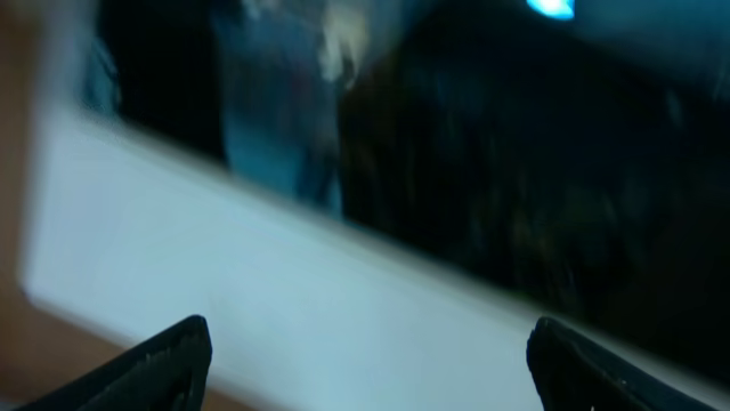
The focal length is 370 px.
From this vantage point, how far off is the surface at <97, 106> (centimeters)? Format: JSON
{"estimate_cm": 62.0}
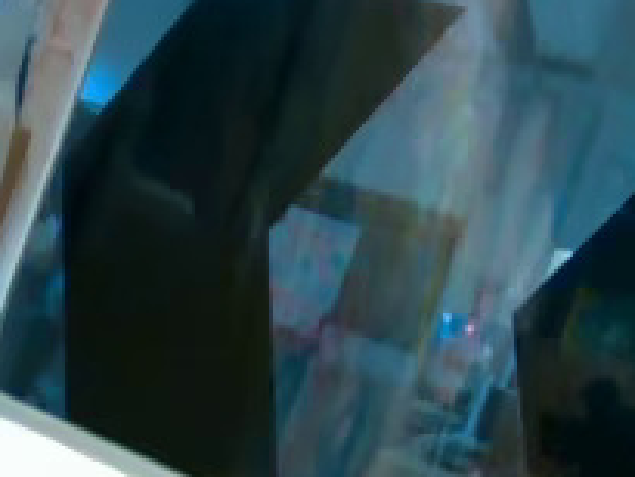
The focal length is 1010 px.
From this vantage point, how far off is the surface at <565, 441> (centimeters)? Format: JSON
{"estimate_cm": 74.9}
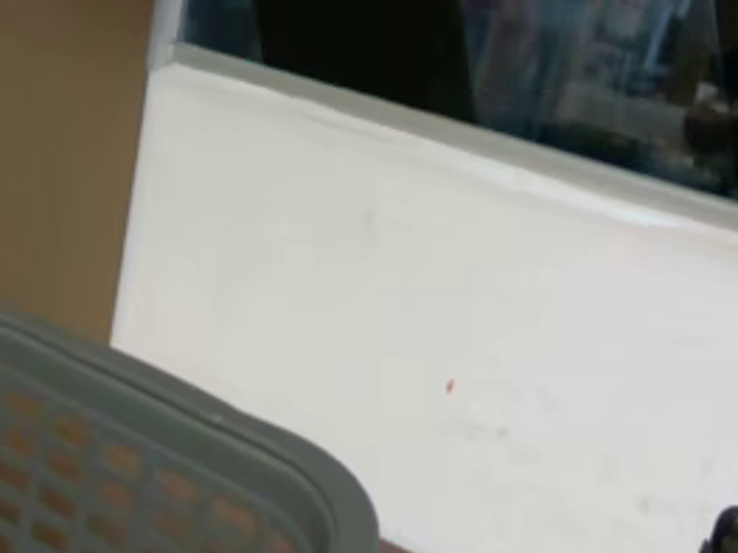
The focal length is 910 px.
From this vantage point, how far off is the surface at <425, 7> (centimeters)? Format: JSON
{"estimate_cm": 75.4}
